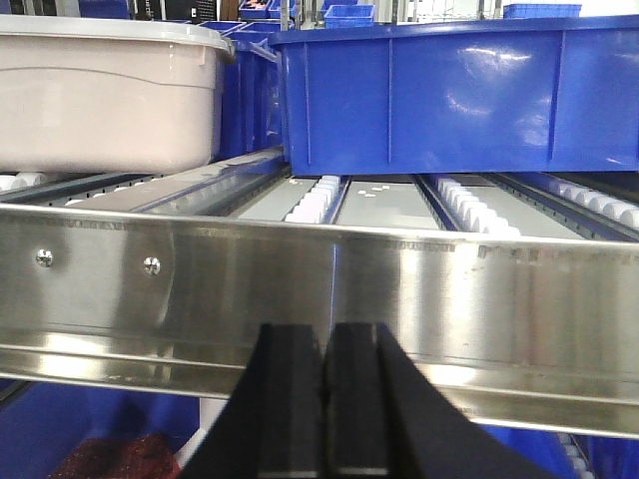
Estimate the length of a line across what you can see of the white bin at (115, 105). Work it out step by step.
Actual span: about 14.8 cm
Opposite edges: (115, 170), (116, 20)
Span in pixels = sqrt((116 - 115)^2 + (170 - 20)^2) = 150 px
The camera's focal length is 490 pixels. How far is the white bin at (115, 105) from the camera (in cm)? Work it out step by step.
Depth = focal length * actual span / span in pixels = 490 * 14.8 / 150 = 48.3 cm
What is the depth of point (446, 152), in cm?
58.8
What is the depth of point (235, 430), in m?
0.077
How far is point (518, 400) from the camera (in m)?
0.237
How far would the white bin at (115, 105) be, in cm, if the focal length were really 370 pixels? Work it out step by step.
Depth = focal length * actual span / span in pixels = 370 * 14.8 / 150 = 36.5 cm
